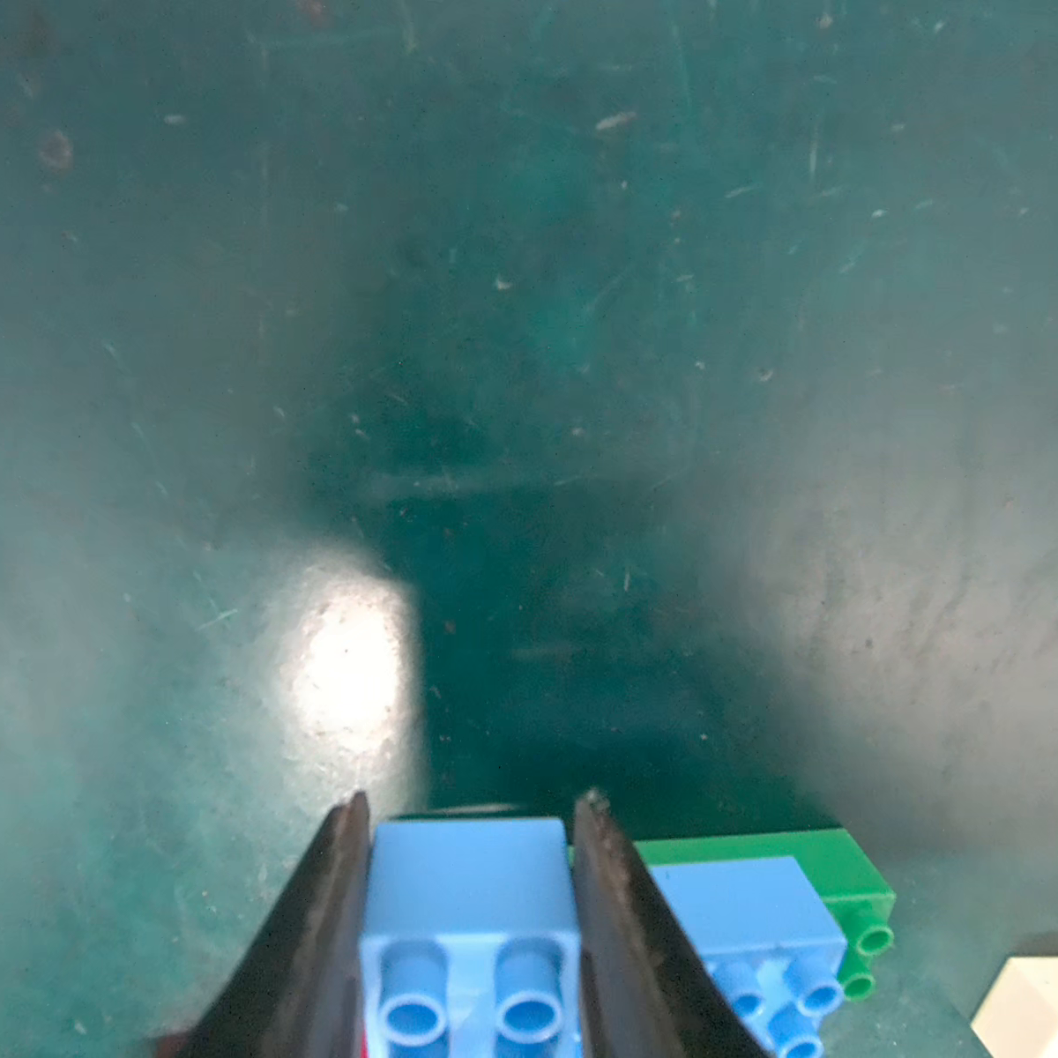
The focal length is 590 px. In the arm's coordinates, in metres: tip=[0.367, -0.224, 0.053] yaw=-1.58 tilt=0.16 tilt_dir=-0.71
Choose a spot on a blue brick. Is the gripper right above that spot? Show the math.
Blue brick: pixel (467, 880)
Where the gripper would land: (478, 850)
Gap right in the image ≈ -0.002 m
Gap up in the image ≈ 0.002 m
Image right, in the arm's axes = (cos(yaw), sin(yaw)) = (cos(-1.58), sin(-1.58)) = (-0.009, -1.000)
Image up, in the arm's axes = (-sin(yaw), cos(yaw)) = (1.000, -0.009)
Move = gap right × image right + gap up × image up = -0.002 × (-0.009, -1.000) + 0.002 × (1.000, -0.009) = (0.002, 0.002) m
New position = tip + move = (0.367, -0.224) + (0.002, 0.002) = (0.369, -0.222) m
Distance to move = √(0.002² + 0.002²) = 0.003 m
Lined up (within 0.02 m)? 0.003 < 0.02, so yes
